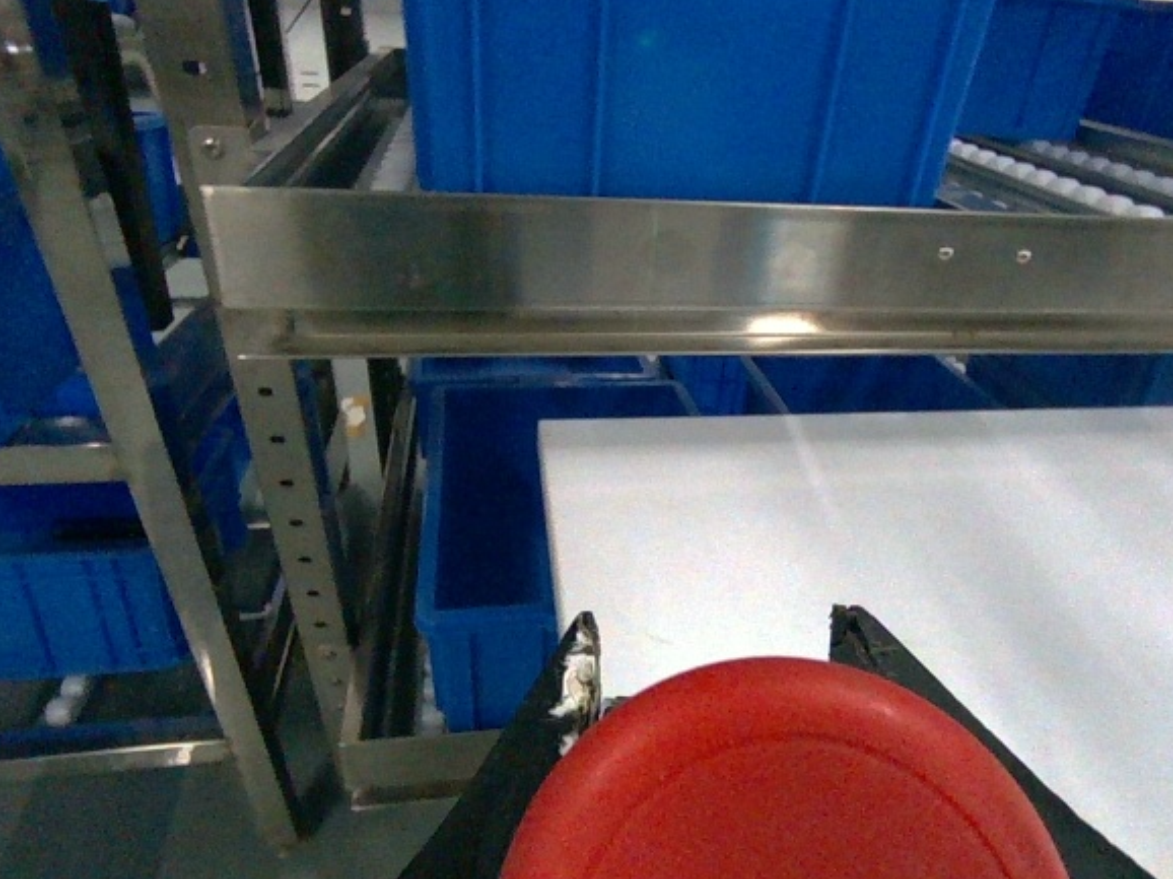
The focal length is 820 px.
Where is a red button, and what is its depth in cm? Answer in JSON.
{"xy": [792, 804], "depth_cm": 6.1}
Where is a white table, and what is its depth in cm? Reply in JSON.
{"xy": [952, 538], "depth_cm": 54.0}
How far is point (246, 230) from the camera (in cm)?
44.1
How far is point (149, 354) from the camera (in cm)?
60.8
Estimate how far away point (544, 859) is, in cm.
6.3
